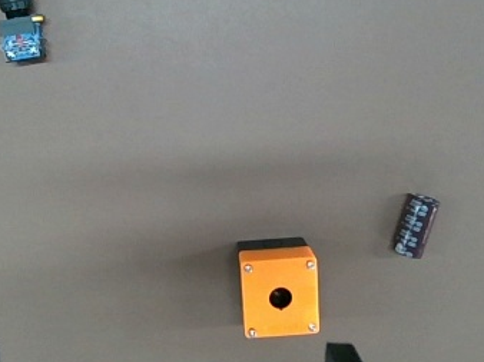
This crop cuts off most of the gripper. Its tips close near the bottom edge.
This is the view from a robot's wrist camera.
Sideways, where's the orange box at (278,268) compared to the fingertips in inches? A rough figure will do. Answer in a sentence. To line the gripper up with the orange box at (278,268), it needs to move 3 inches to the right.
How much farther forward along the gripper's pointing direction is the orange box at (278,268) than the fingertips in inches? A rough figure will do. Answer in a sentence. Counting only the direction the gripper points, the orange box at (278,268) is ahead of the jaw tips by 14 inches.
